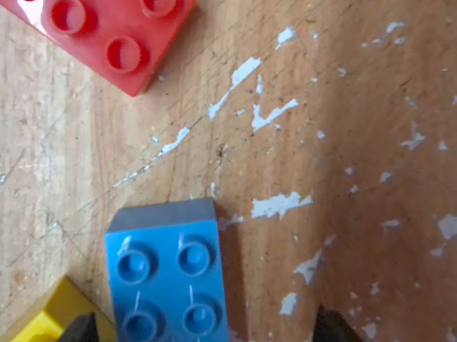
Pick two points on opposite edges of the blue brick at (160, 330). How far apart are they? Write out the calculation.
Actual size ≈ 3.1 cm
Edge pixels: (116, 336), (228, 323)
Apparent size = √((228 - 116)² + (336 - 323)²) = 113 px
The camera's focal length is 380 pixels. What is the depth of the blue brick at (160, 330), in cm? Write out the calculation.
Depth = focal length · actual size / apparent size = 380 · 3.1 / 113 = 10.4 cm
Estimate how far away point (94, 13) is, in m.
0.101
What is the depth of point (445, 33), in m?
0.127
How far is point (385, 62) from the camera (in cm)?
12.7
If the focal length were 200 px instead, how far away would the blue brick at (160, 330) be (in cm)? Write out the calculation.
Depth = focal length · actual size / apparent size = 200 · 3.1 / 113 = 5.5 cm
